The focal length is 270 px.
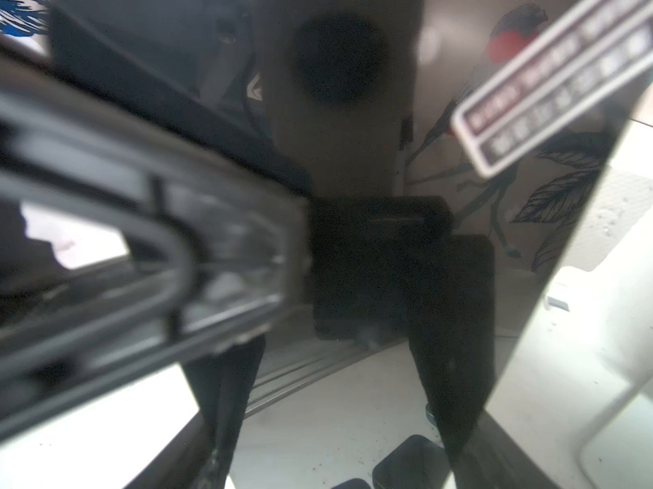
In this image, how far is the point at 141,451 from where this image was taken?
21.1 cm

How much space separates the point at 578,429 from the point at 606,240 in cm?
13.1

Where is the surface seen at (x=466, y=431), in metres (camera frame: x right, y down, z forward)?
(0.038, 0.047, 0.072)

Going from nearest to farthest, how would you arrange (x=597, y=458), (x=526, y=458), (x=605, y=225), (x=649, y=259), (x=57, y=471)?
(x=526, y=458) < (x=605, y=225) < (x=597, y=458) < (x=57, y=471) < (x=649, y=259)

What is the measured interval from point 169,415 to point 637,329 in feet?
1.25

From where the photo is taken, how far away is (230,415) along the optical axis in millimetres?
70

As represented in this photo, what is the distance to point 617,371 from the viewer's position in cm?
20.2

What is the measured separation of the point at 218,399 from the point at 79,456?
0.25 meters

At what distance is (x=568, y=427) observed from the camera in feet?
0.62

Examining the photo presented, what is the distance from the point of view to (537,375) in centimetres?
20.6

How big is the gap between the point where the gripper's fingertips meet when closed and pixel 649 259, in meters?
0.33

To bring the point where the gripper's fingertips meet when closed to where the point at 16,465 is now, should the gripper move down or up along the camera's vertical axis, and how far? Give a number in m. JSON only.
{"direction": "down", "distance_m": 0.100}

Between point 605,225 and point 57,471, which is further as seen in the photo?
point 57,471

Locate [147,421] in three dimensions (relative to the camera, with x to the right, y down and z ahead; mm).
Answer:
(-136, 126, 218)

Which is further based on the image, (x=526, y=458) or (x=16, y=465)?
(x=16, y=465)

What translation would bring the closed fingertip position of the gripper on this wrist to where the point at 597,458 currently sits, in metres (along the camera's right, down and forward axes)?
(0.182, 0.089, 0.085)

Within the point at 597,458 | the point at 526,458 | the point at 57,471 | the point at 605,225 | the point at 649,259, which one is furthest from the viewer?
the point at 649,259

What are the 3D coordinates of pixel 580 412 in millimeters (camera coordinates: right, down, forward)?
(188, 116, 193)

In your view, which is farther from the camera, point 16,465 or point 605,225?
point 16,465

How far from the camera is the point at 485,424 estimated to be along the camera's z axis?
72mm

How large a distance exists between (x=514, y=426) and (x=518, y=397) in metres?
0.02

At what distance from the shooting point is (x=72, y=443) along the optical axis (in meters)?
0.22

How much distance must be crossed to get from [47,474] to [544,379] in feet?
1.22

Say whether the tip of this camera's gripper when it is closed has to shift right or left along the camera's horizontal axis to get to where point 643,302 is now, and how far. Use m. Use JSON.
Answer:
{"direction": "right", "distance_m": 0.268}

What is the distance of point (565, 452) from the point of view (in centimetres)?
18.5

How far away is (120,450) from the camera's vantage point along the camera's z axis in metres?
0.21

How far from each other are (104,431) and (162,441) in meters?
0.05
